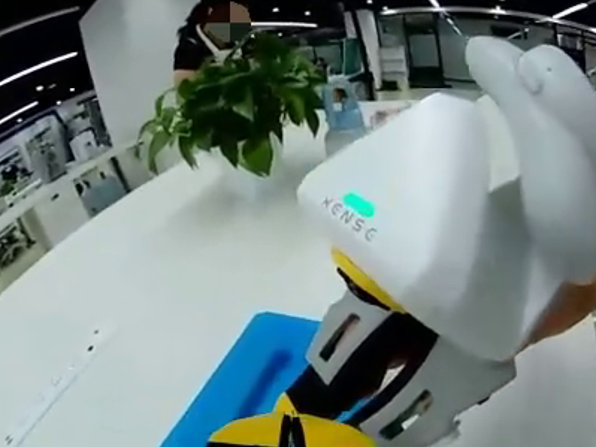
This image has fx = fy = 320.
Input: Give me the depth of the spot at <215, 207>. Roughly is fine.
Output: 66 cm.
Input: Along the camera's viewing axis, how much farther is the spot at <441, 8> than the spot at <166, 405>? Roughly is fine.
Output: 390 cm.
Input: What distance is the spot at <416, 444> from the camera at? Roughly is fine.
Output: 9 cm.
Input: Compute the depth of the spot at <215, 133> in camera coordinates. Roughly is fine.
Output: 55 cm.
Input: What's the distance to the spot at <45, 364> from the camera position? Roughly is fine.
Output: 33 cm.
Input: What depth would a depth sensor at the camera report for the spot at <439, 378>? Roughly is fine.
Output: 10 cm.
